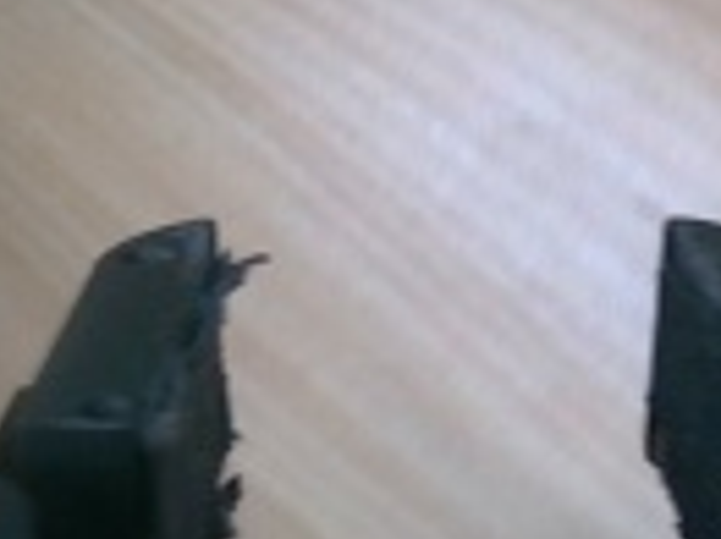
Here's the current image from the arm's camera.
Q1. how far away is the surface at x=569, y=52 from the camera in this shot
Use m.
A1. around 0.194 m

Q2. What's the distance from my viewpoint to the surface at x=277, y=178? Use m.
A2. around 0.201 m

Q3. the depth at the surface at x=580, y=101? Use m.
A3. around 0.190 m

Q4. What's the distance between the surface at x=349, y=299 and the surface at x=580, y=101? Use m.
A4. around 0.048 m

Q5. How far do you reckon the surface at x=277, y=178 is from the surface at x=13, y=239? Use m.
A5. around 0.050 m

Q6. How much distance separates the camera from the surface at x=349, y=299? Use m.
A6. around 0.188 m

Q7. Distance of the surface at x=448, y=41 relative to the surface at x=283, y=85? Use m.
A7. around 0.030 m

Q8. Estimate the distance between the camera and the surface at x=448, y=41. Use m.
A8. around 0.202 m

